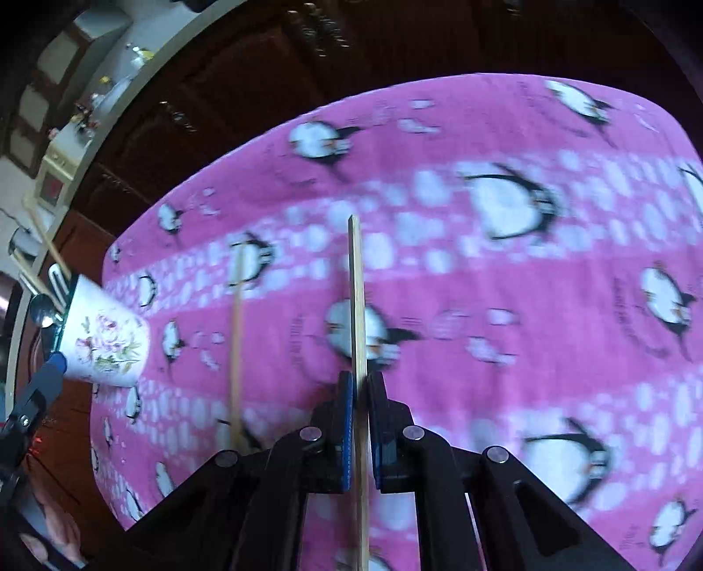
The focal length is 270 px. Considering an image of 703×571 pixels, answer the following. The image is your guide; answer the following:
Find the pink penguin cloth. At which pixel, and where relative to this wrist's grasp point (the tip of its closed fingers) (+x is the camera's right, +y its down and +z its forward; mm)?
(548, 307), offset (95, -39, -20)

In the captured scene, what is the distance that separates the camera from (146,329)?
0.25m

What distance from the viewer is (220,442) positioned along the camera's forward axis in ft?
0.51

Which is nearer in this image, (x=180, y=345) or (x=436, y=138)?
(x=436, y=138)

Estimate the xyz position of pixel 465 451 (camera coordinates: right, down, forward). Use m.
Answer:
(0.035, 0.044, 0.072)

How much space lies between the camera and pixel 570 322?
10.2 cm

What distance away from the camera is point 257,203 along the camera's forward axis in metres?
0.19

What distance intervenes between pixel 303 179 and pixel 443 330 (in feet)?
0.45

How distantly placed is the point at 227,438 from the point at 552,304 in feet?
0.69

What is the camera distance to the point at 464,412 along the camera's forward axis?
0.11 m

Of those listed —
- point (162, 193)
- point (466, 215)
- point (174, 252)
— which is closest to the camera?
point (466, 215)

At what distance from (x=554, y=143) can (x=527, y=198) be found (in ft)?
0.15

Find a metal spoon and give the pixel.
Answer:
(44,309)

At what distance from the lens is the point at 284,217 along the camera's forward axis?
0.621 ft

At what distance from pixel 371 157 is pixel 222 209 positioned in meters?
0.14

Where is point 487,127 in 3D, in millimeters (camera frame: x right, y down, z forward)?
(81, -112, 121)

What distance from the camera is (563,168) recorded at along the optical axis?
10.6 centimetres

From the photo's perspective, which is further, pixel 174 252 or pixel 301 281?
pixel 174 252

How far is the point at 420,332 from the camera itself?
13.3 cm
